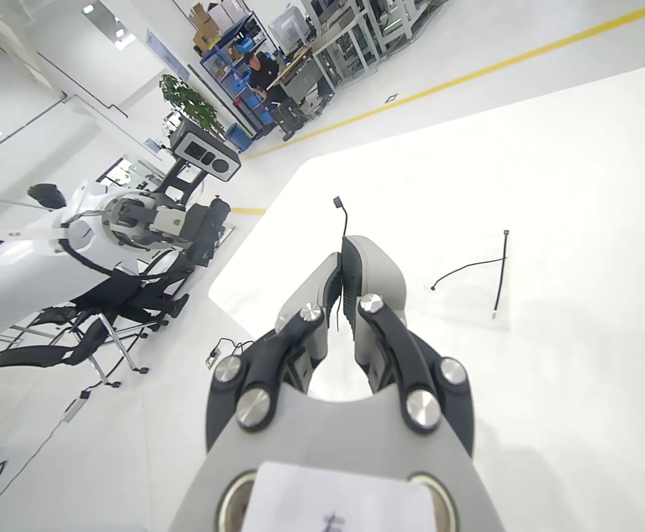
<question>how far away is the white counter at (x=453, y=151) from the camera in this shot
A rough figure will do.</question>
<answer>43 centimeters</answer>
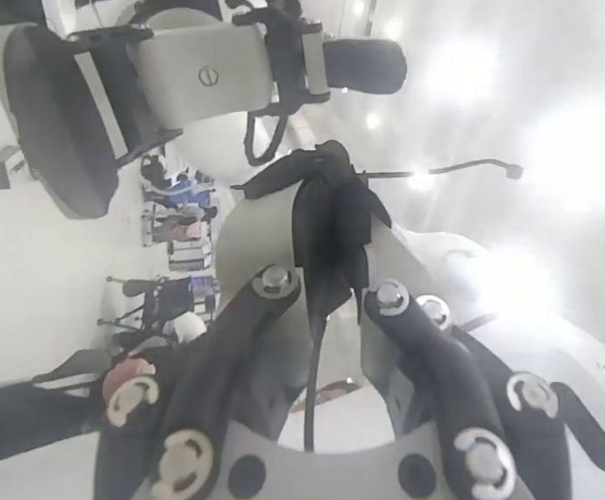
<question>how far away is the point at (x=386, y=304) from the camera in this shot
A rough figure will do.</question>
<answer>9 centimeters</answer>
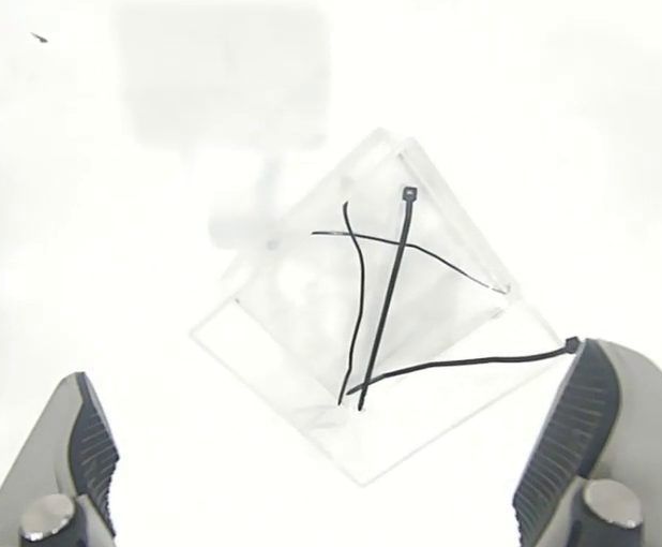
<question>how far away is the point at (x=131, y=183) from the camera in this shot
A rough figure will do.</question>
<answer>18 centimeters</answer>
